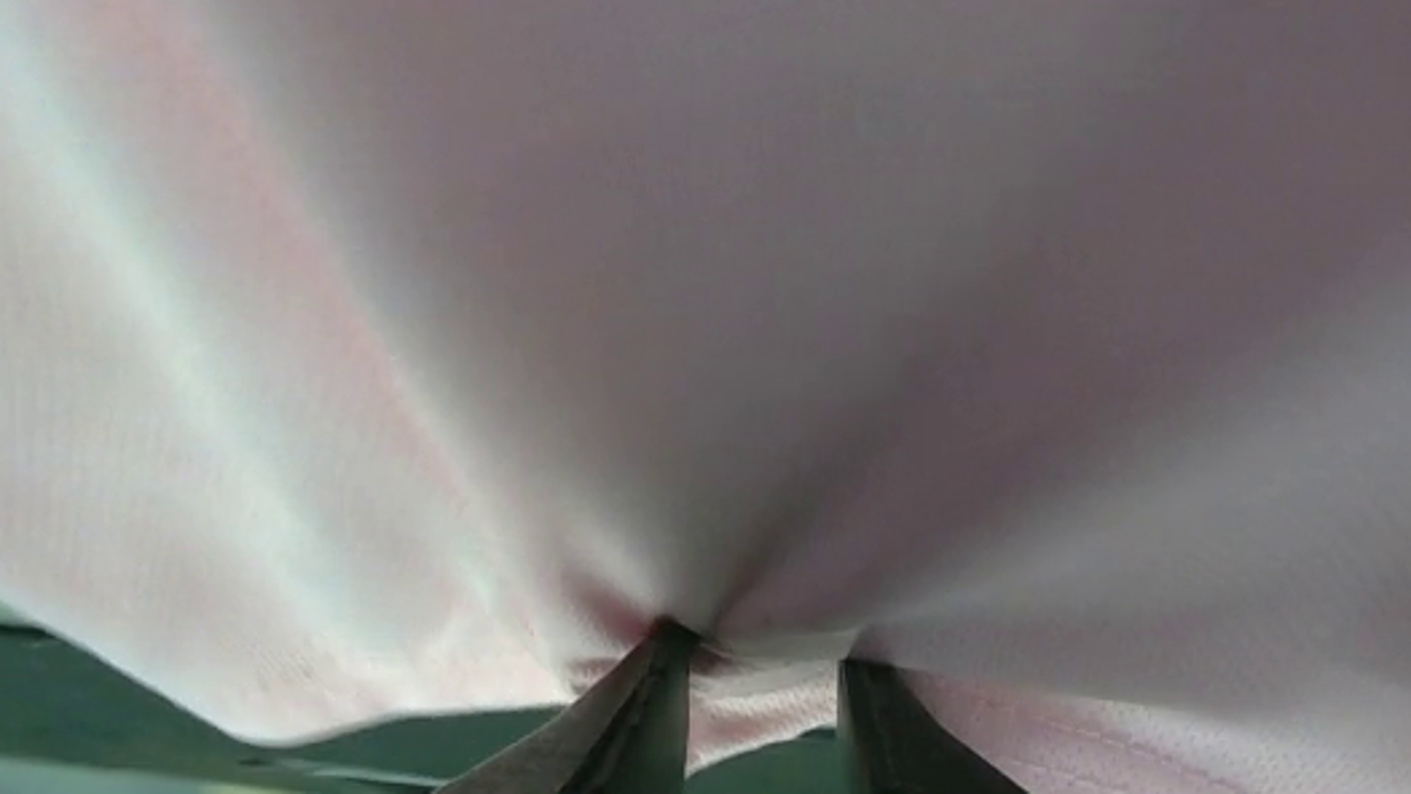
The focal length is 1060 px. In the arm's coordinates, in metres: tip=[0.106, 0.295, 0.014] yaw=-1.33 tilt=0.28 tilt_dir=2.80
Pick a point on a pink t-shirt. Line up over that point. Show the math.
Pink t-shirt: at (857, 207)
Going straight down, the gripper lands at: (764, 627)
Error right in the image ≈ 0.009 m
Error up in the image ≈ 0.065 m
Image right, in the arm's axes = (cos(yaw), sin(yaw)) = (cos(-1.33), sin(-1.33)) = (0.238, -0.971)
Image up, in the arm's axes = (-sin(yaw), cos(yaw)) = (0.971, 0.238)
Move = error right × image right + error up × image up = 0.009 × (0.238, -0.971) + 0.065 × (0.971, 0.238) = (0.065, 0.007) m
Goal = tip + move = (0.106, 0.295) + (0.065, 0.007) = (0.171, 0.302) m
Distance to move = √(0.065² + 0.007²) = 0.065 m
Already lined up (within 0.02 m)? 0.065 ≥ 0.02, so no
